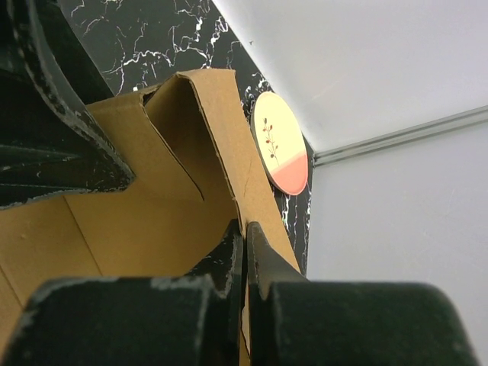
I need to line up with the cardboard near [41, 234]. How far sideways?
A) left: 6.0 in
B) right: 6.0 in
A
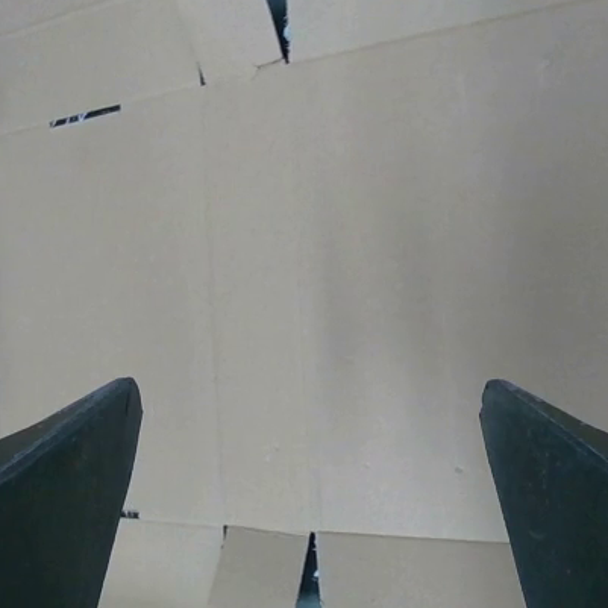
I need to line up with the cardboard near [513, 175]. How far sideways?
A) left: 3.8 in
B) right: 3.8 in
B
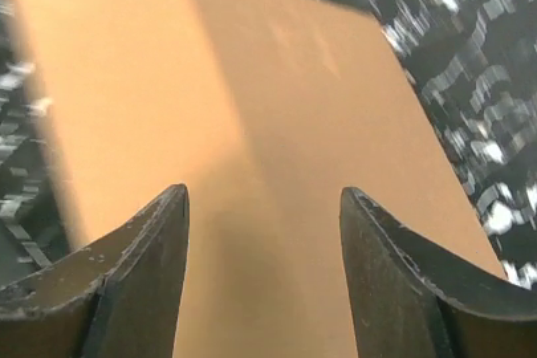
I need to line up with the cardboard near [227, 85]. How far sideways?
Left: 0.5 in.
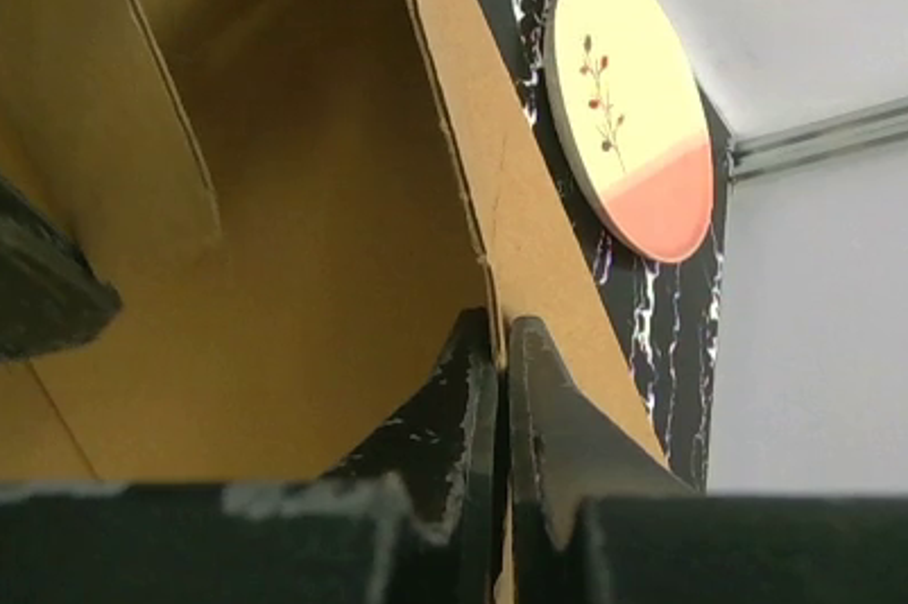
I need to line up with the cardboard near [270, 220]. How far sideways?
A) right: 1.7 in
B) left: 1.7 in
B
